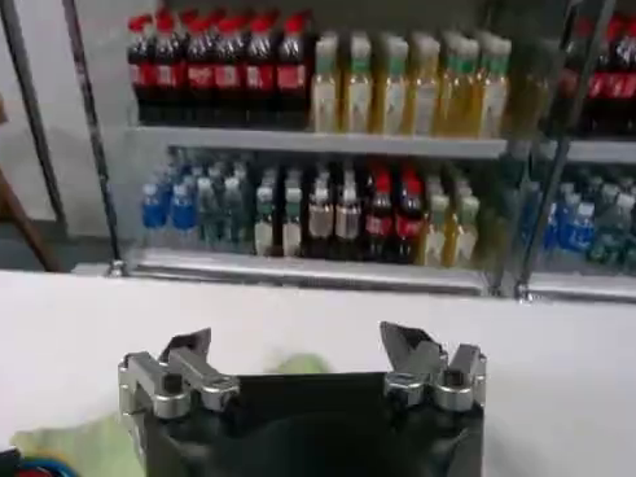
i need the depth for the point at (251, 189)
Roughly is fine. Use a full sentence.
Along the camera's viewing axis, the point at (251, 189) is 112 cm out.
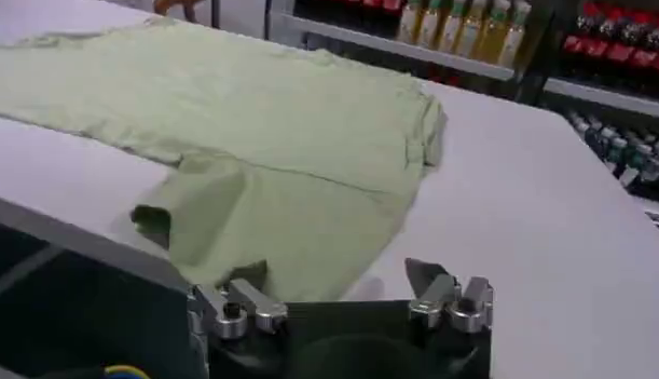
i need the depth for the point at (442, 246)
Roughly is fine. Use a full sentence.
Along the camera's viewing axis, the point at (442, 246) is 29 cm out.
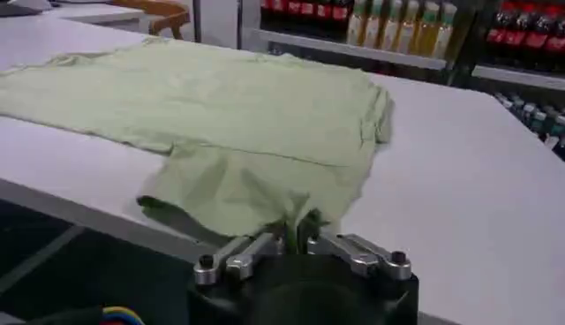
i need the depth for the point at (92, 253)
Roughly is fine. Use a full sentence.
Along the camera's viewing axis, the point at (92, 253) is 104 cm out.
